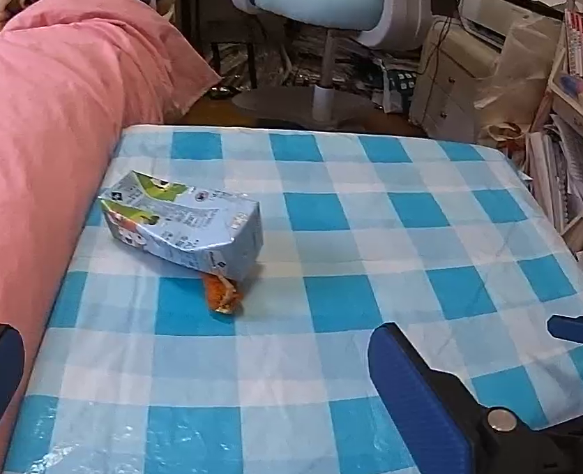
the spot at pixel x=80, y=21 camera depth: 61.2 centimeters
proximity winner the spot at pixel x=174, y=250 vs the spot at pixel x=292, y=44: the spot at pixel x=174, y=250
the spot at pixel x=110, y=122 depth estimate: 45.2 centimeters
